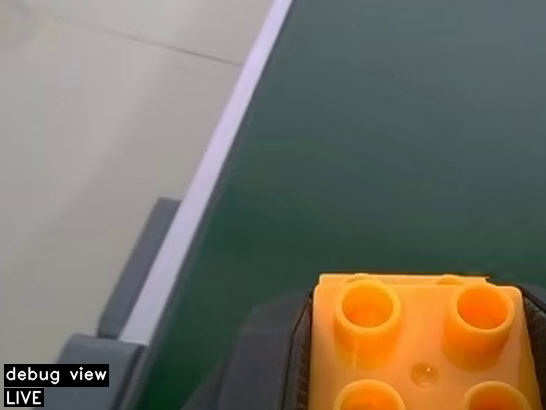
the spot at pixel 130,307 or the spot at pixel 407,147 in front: The spot at pixel 130,307
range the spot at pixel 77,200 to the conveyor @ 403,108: 136 mm
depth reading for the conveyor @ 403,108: 164 mm
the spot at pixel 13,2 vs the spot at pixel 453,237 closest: The spot at pixel 453,237
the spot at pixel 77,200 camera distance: 246 mm
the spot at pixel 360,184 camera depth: 146 mm
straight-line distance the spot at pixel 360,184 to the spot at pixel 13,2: 271 mm
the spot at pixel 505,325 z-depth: 81 mm
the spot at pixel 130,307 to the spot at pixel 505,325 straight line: 74 mm
